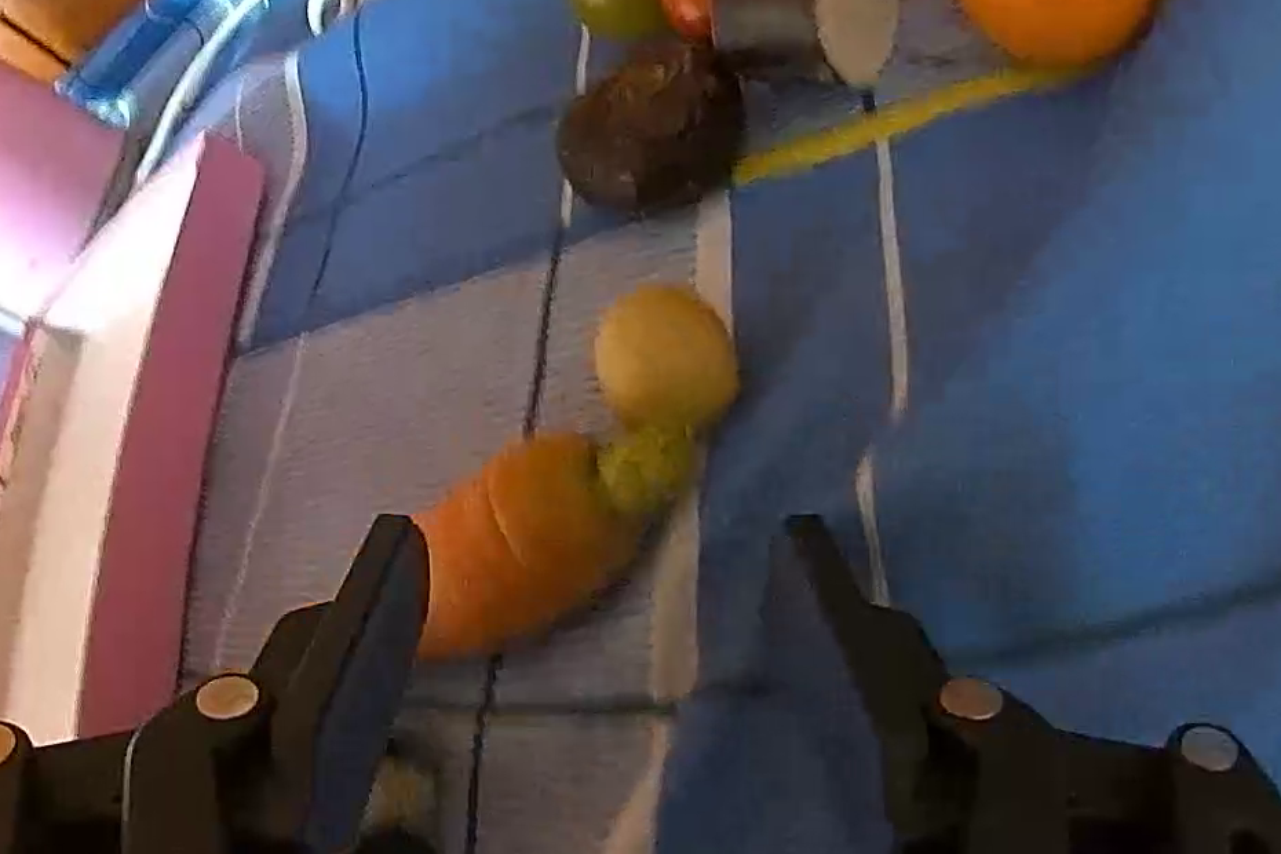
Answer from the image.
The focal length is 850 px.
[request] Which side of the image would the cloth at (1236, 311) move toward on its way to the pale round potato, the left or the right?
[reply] left
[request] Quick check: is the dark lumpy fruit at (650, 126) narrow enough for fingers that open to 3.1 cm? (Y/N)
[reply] N
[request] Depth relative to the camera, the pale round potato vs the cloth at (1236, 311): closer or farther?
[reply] farther
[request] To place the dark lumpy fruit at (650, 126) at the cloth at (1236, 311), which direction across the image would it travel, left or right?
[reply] right
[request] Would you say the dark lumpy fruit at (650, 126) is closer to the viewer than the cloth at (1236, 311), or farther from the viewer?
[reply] farther
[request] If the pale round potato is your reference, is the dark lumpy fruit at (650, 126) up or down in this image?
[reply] up
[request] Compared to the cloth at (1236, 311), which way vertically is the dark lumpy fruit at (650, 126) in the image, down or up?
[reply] up
